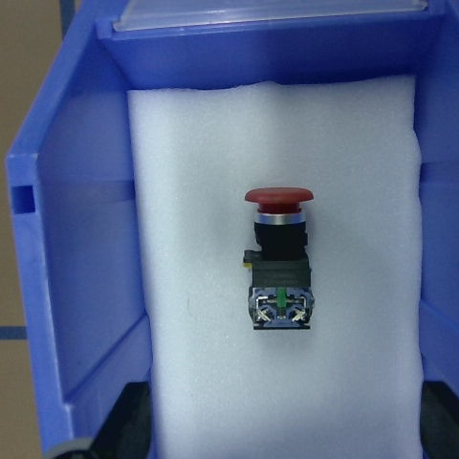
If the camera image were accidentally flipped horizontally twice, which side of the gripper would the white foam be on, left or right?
Left.

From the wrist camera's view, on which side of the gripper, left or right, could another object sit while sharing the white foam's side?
Left.

